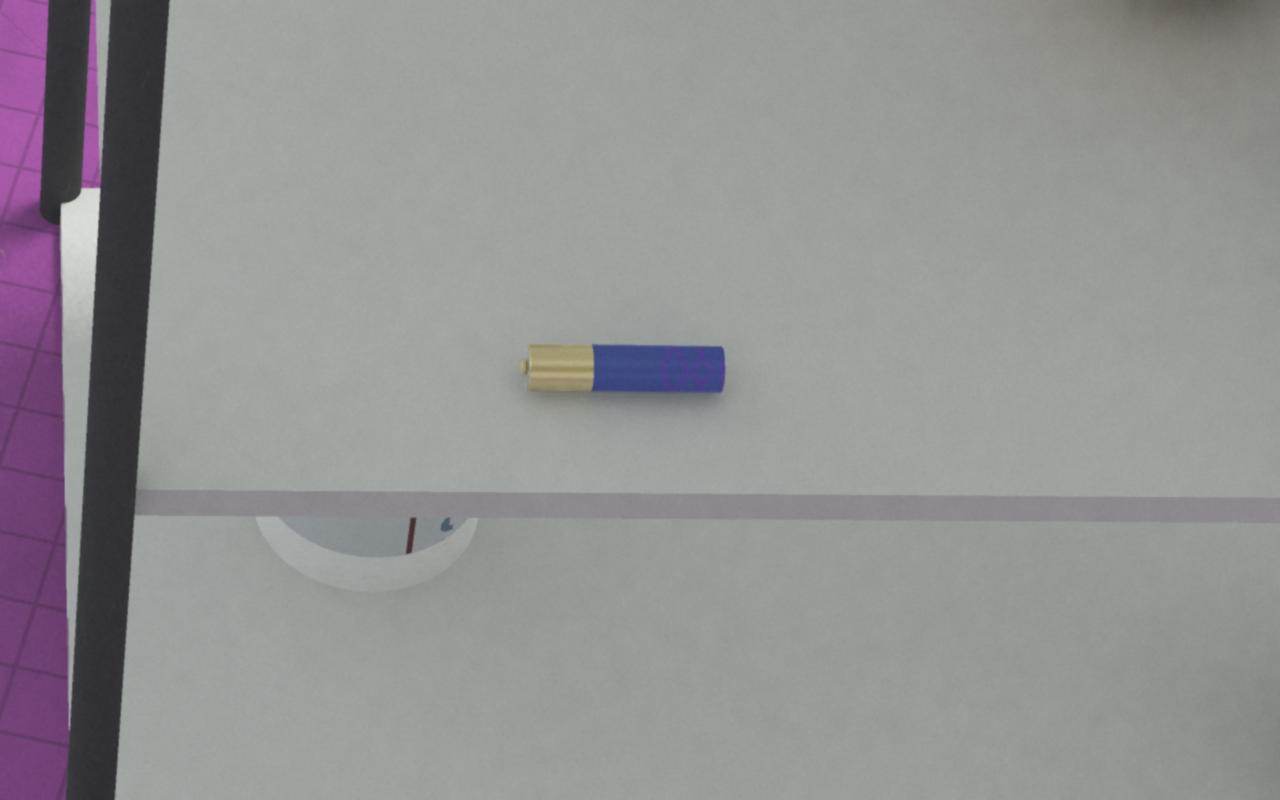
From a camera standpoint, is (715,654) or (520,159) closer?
(520,159)

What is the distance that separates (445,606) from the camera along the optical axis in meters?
1.427

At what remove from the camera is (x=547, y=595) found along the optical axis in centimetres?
143.4

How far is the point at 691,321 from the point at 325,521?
0.718 feet

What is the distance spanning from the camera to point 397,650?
141.7 cm

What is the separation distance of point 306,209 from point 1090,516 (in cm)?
19.0

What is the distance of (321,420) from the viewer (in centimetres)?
118.6

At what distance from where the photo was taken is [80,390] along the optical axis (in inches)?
57.47

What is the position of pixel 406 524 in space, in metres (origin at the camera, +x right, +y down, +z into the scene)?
(-0.061, 0.032, 1.407)

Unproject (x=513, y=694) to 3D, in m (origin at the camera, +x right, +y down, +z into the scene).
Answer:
(-0.033, 0.077, 1.412)

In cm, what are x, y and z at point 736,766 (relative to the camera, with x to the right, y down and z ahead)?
(2.5, 9.5, 140.5)

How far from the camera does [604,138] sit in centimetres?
124.9

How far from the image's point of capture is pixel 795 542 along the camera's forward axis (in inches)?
57.27

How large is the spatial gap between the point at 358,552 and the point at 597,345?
0.234 m

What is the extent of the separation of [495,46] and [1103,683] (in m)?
0.282

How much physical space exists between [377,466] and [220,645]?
0.242 meters

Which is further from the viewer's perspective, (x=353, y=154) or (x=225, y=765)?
(x=225, y=765)

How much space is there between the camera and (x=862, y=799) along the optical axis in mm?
1403

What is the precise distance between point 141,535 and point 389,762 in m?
0.096

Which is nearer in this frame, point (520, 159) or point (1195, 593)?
point (520, 159)

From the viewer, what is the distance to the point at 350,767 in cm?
139.1
